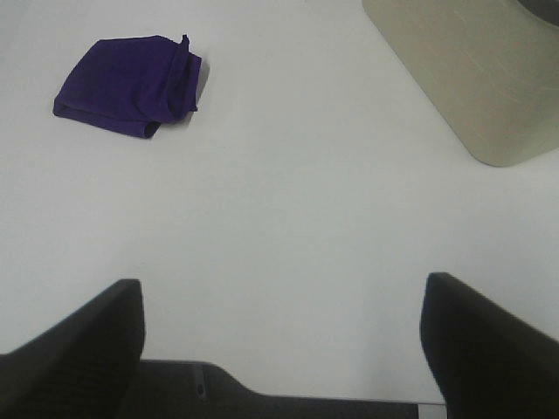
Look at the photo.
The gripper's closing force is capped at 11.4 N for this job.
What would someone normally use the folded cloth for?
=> Wiping or drying things
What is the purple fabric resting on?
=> A white tabletop
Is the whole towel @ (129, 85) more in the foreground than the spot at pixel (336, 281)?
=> no
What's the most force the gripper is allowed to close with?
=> The gripper may close with at most 11.4 N.
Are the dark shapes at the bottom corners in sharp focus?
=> No, they look blurry and out of focus.
